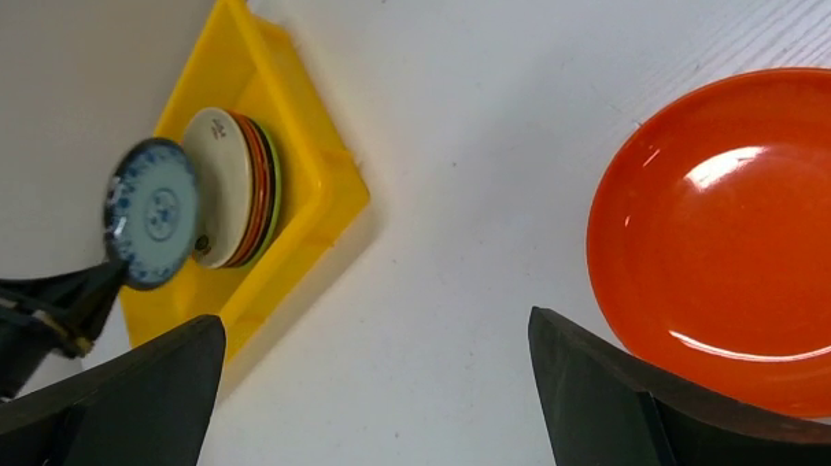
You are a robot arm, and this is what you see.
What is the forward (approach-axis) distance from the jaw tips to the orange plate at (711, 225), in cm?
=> approximately 9 centimeters
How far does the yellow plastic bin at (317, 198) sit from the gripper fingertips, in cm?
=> approximately 24 centimeters
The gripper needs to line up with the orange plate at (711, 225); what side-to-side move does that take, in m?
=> right: 0.15 meters
